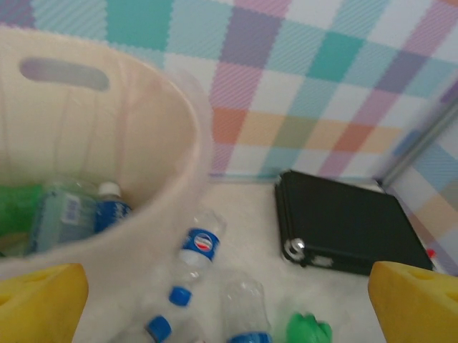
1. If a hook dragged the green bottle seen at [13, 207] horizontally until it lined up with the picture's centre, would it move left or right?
Right
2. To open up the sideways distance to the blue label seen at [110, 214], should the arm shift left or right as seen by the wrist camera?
Right
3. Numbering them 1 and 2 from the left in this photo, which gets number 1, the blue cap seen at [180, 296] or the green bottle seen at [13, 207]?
The green bottle
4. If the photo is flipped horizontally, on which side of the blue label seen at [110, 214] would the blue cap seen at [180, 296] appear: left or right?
Left
